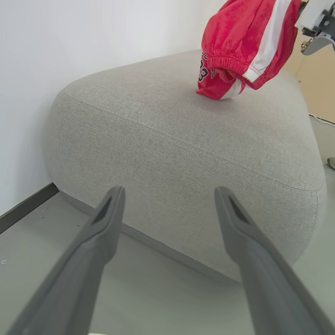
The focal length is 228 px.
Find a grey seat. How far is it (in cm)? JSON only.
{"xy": [179, 139], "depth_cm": 37.2}
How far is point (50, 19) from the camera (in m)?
0.40
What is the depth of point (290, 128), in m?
0.45
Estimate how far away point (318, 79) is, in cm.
164.4
